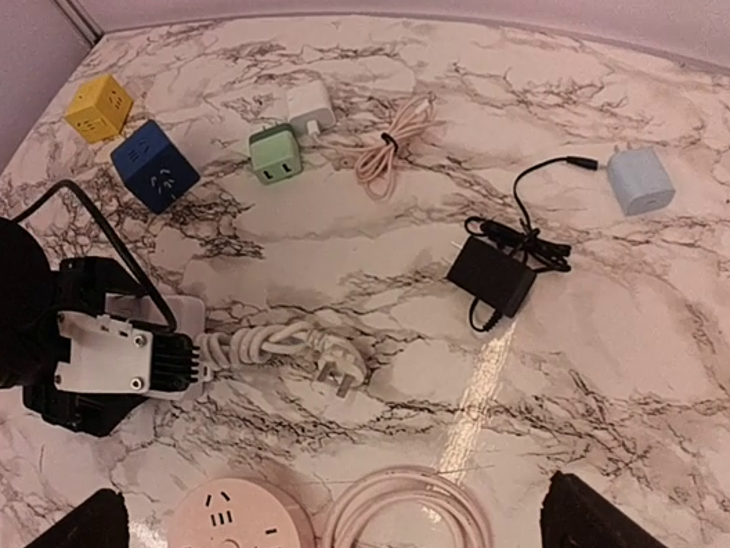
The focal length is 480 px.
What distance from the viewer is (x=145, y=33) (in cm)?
64.1

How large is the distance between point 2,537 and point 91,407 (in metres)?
0.248

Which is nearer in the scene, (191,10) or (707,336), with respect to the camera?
(707,336)

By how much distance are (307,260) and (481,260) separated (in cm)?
14.2

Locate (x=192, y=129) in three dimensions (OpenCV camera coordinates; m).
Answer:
(-0.189, -0.162, 0.491)

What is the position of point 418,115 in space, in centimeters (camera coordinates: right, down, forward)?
(4.9, -14.3, 41.5)

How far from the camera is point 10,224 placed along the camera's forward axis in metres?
0.180

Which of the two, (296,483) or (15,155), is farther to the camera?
(15,155)

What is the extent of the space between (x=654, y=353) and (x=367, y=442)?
0.680 feet

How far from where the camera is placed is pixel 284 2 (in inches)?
21.84

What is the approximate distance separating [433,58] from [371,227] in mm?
204

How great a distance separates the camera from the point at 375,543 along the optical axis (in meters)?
0.276

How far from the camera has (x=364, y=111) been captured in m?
0.436

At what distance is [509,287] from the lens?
0.971 feet

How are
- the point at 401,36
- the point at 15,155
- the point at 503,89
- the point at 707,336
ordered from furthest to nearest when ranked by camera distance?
1. the point at 15,155
2. the point at 401,36
3. the point at 503,89
4. the point at 707,336

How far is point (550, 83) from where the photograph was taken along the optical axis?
40.0 cm

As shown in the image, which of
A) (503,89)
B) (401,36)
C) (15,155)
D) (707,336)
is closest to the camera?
(707,336)

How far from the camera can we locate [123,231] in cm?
45.0

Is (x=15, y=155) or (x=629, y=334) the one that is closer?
(x=629, y=334)

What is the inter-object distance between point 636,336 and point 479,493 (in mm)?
150

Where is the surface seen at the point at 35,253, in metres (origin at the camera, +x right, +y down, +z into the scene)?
(-0.156, -0.010, 0.189)

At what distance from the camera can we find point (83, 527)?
0.069 m

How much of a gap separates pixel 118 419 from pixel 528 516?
0.285 meters
